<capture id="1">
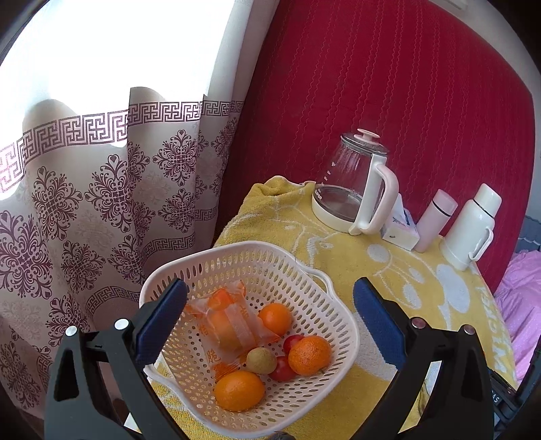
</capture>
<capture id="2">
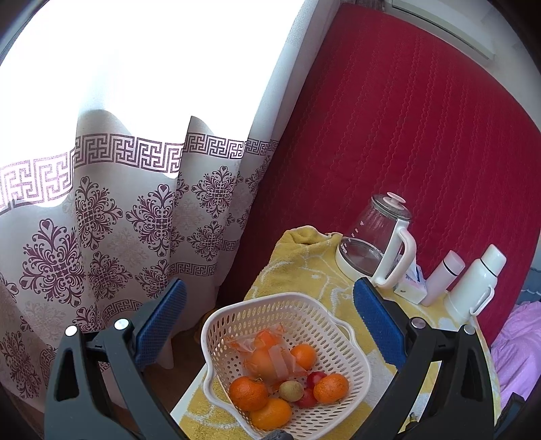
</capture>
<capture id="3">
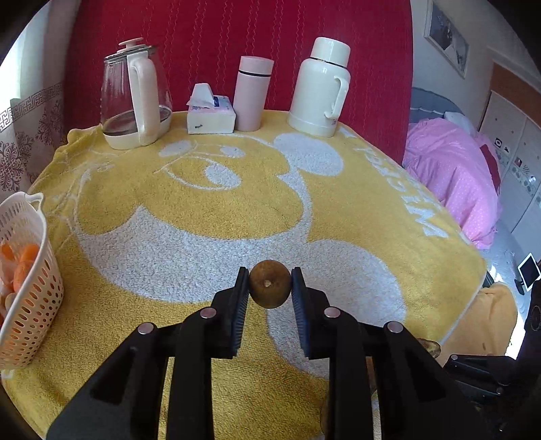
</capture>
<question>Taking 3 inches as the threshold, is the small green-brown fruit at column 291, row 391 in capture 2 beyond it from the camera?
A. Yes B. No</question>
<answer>A.</answer>
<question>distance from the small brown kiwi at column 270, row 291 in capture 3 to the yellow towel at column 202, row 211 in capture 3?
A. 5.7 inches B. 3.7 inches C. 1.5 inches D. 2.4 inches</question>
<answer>A.</answer>
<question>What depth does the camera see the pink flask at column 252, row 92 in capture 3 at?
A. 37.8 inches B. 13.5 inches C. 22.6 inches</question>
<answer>B.</answer>
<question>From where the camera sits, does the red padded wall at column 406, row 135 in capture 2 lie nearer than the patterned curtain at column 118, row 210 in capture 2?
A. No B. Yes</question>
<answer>A.</answer>
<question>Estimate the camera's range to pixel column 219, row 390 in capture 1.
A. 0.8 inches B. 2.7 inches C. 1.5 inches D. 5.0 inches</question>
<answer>D.</answer>
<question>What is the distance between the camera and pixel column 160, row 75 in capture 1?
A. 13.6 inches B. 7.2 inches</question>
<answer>A.</answer>
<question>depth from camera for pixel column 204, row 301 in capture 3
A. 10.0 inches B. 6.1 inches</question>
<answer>B.</answer>
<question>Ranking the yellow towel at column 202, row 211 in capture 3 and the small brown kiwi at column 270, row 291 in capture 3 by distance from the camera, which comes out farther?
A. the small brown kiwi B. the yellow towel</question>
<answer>B.</answer>
